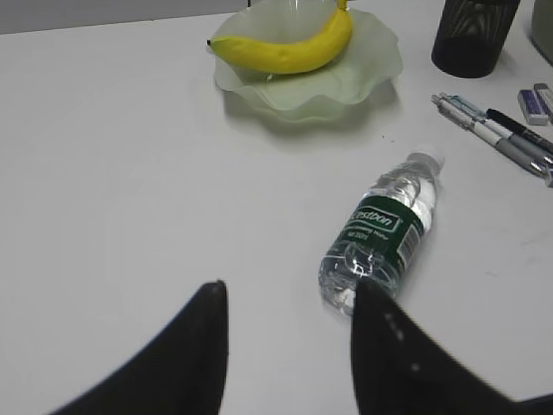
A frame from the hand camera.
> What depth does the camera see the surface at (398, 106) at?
55.7 cm
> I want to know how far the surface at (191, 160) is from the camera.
49.8 cm
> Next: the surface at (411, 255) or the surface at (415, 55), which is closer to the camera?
The surface at (411, 255)
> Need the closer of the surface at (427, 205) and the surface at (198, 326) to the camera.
The surface at (198, 326)
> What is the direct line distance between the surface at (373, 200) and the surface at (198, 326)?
32.0 cm
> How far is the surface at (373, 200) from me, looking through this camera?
40.0 cm
